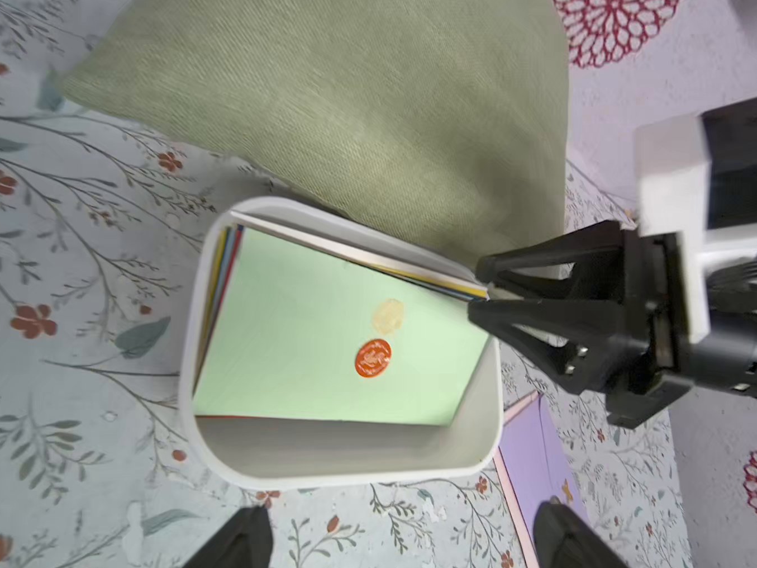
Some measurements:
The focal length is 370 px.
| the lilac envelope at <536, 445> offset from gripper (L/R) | 142 millimetres to the right |
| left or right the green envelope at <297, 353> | Left |
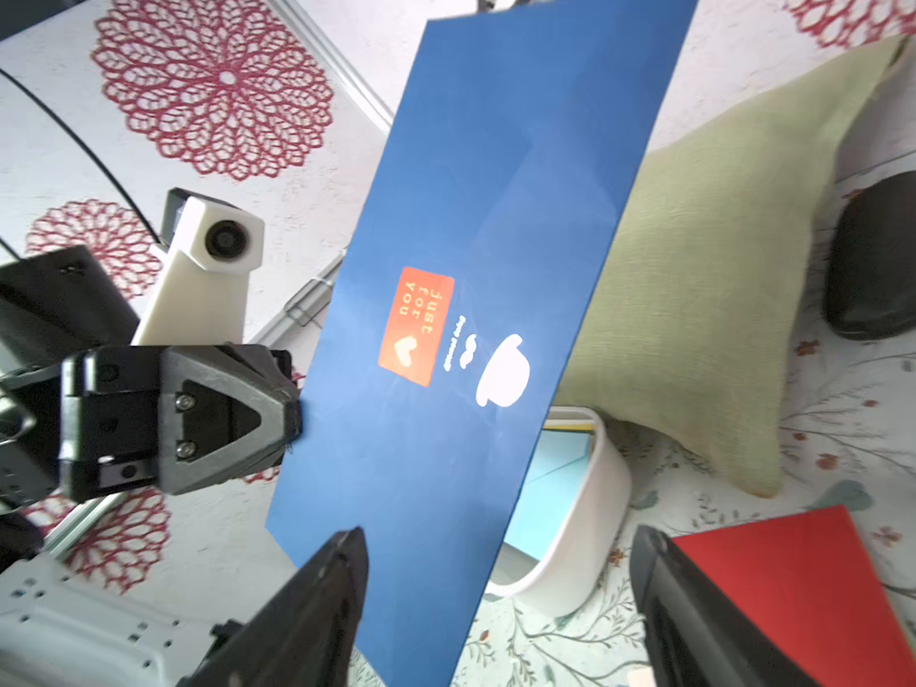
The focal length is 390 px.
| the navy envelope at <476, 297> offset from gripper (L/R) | 9 millimetres to the left |
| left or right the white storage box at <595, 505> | Right |
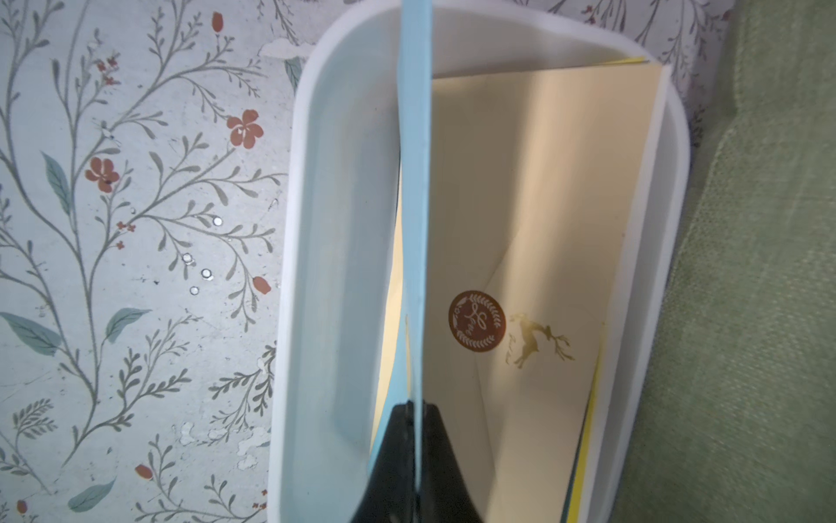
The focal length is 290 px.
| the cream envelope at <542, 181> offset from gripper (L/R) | 55 millimetres to the right |
